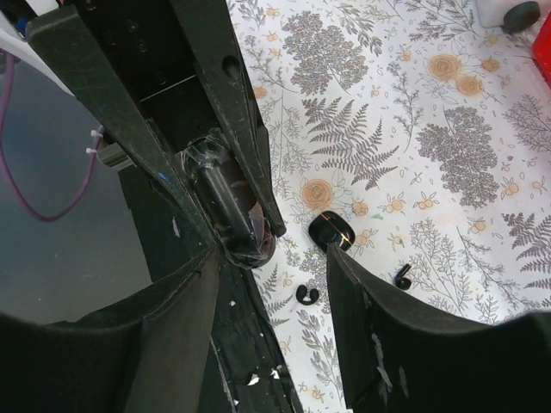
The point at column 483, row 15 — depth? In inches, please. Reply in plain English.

Estimated at 17.1 inches.

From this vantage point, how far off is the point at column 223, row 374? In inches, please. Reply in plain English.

15.9 inches.

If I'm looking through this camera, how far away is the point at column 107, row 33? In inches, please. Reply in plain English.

I'd estimate 5.5 inches.

